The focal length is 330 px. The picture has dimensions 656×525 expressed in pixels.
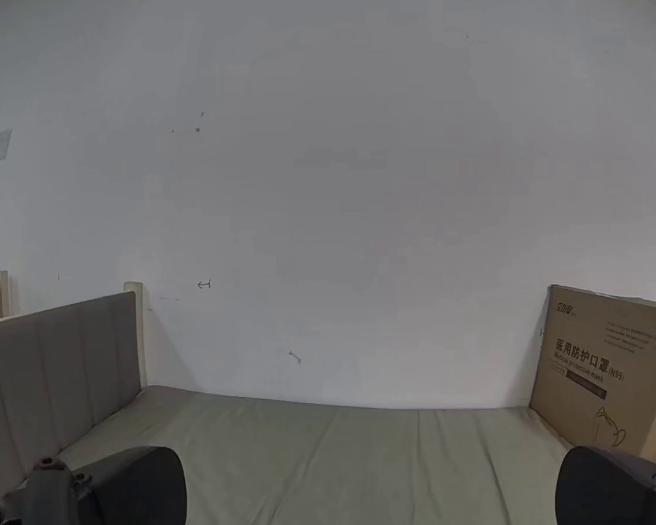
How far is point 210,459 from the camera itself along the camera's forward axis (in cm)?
70.8

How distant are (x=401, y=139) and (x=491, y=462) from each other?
1043 millimetres

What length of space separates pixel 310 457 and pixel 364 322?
18.93 inches

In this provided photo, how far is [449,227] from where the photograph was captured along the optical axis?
3.490ft

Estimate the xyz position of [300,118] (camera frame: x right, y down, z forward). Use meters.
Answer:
(-0.103, -0.492, 1.078)

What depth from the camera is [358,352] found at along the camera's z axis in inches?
43.06

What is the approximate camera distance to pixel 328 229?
42.71 inches

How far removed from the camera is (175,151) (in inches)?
43.47

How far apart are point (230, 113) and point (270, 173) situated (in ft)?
0.916

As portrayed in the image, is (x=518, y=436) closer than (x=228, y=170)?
Yes

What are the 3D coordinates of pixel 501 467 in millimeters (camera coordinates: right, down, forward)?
(451, 542, 681)

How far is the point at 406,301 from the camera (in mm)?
1080

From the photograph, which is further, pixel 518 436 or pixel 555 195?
pixel 555 195

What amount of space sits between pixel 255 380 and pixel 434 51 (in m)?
1.361

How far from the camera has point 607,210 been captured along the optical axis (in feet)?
3.351

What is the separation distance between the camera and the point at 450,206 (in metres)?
1.061

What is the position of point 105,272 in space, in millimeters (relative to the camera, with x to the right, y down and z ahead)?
(-873, 18, 1130)

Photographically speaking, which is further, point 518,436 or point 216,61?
point 216,61

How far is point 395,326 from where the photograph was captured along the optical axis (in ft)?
3.558

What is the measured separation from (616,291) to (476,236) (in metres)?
0.718

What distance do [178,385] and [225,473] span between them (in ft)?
1.884
